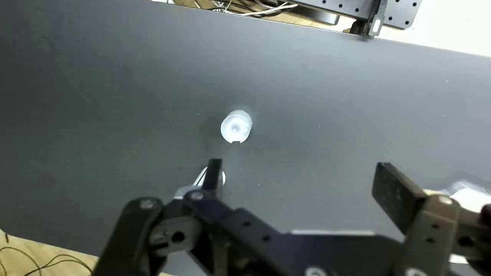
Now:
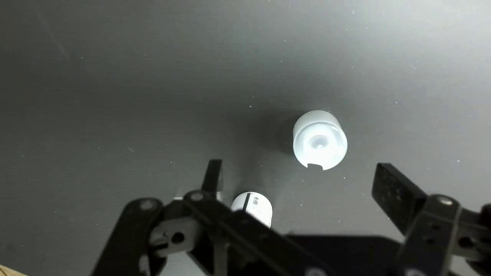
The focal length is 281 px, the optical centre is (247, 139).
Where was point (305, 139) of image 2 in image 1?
[227, 125]
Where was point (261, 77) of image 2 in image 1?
[202, 95]
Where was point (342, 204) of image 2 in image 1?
[266, 164]
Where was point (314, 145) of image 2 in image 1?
[232, 129]
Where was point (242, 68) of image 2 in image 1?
[190, 92]
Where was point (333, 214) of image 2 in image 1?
[262, 171]
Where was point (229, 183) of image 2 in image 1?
[197, 162]
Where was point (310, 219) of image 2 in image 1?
[250, 176]
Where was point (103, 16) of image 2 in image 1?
[109, 75]
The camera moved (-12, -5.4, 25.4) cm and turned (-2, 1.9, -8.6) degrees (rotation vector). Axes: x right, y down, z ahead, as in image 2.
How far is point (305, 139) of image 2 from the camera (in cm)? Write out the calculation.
In image 1: (227, 125)
Lens distortion: small
Corrected for the turn = (227, 125) rotated by (2, -1.9, 8.6) degrees = (221, 112)
Shift in x = 221 - 305 = -84 px
Pixels from centre = 221 - 247 = -26 px
Depth = (focal length * move right - pixels from centre * move ahead) / shift = (281 * (-12) - (-26) * 25.4) / (-84) = (-3372 - (-660.4)) / (-84) = -2711.6 / (-84) = 32.3 cm
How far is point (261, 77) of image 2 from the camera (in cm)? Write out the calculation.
In image 1: (202, 95)
Lens distortion: small
Corrected for the turn = (202, 95) rotated by (2, -1.9, 8.6) degrees = (200, 78)
Shift in x = 200 - 261 = -61 px
Pixels from centre = 200 - 247 = -47 px
Depth = (focal length * move right - pixels from centre * move ahead) / shift = (281 * (-12) - (-47) * 25.4) / (-61) = (-3372 - (-1193.8)) / (-61) = -2178.2 / (-61) = 35.7 cm
